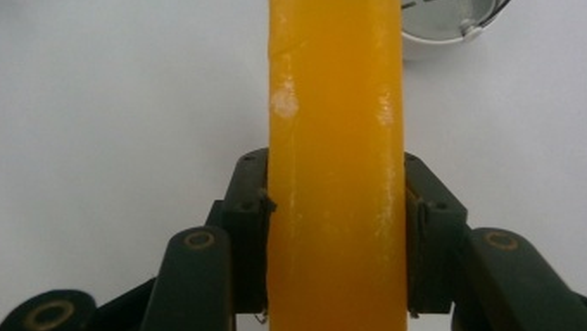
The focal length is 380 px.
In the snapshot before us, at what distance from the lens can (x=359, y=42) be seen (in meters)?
0.079

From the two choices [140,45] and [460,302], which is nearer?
[460,302]

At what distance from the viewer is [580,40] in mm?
228

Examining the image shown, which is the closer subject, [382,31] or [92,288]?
[382,31]

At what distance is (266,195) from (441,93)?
17.6cm

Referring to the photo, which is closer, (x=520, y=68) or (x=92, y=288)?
(x=92, y=288)

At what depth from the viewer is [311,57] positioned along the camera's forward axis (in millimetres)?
80

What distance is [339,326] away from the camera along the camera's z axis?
0.078 metres

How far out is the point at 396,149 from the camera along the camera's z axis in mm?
80

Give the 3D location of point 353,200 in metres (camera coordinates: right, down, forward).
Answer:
(0.012, 0.007, 0.079)

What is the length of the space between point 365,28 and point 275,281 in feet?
0.187

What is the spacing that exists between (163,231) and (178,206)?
1.6 cm

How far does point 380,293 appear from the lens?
0.078 meters

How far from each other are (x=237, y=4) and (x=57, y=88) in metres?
0.118

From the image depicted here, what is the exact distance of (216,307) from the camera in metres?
0.054

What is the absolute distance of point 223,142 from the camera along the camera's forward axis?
0.708ft

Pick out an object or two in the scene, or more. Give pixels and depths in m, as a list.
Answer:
- bar [335,176]: 0.079 m

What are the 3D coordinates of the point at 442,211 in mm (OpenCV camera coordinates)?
(29, 9, 73)
